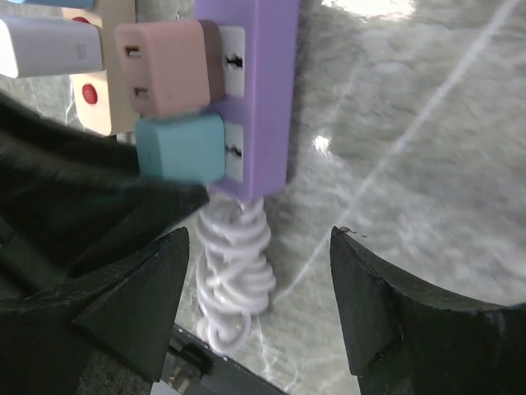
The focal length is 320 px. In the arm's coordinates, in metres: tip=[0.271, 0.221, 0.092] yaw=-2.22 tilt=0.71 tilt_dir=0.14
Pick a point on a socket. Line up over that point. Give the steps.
Socket: at (104, 110)
Where the gripper would land: (323, 185)
Error right in the image ≈ -0.171 m
Error up in the image ≈ 0.040 m
Image right, in the arm's axes = (cos(yaw), sin(yaw)) = (cos(-2.22), sin(-2.22)) = (-0.605, -0.797)
Image up, in the arm's axes = (-sin(yaw), cos(yaw)) = (0.797, -0.605)
Move = error right × image right + error up × image up = -0.171 × (-0.605, -0.797) + 0.040 × (0.797, -0.605) = (0.135, 0.112) m
Goal = tip + move = (0.271, 0.221) + (0.135, 0.112) = (0.406, 0.333) m
Distance to move = √(0.135² + 0.112²) = 0.175 m
Lined up before the move (within 0.02 m)? 0.175 ≥ 0.02, so no
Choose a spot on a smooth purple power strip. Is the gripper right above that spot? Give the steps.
Smooth purple power strip: at (269, 20)
Where the gripper would land: (323, 185)
Error right in the image ≈ -0.017 m
Error up in the image ≈ 0.092 m
Image right, in the arm's axes = (cos(yaw), sin(yaw)) = (cos(-2.22), sin(-2.22)) = (-0.605, -0.797)
Image up, in the arm's axes = (-sin(yaw), cos(yaw)) = (0.797, -0.605)
Move = error right × image right + error up × image up = -0.017 × (-0.605, -0.797) + 0.092 × (0.797, -0.605) = (0.084, -0.042) m
Goal = tip + move = (0.271, 0.221) + (0.084, -0.042) = (0.355, 0.179) m
Distance to move = √(0.084² + (-0.042)²) = 0.094 m
Lined up (within 0.02 m)? 0.094 ≥ 0.02, so no
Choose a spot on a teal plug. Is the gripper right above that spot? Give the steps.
Teal plug: at (182, 150)
Where the gripper would land: (323, 185)
Error right in the image ≈ -0.053 m
Error up in the image ≈ 0.031 m
Image right, in the arm's axes = (cos(yaw), sin(yaw)) = (cos(-2.22), sin(-2.22)) = (-0.605, -0.797)
Image up, in the arm's axes = (-sin(yaw), cos(yaw)) = (0.797, -0.605)
Move = error right × image right + error up × image up = -0.053 × (-0.605, -0.797) + 0.031 × (0.797, -0.605) = (0.057, 0.023) m
Goal = tip + move = (0.271, 0.221) + (0.057, 0.023) = (0.328, 0.244) m
Distance to move = √(0.057² + 0.023²) = 0.061 m
Lined up (within 0.02 m)? 0.061 ≥ 0.02, so no
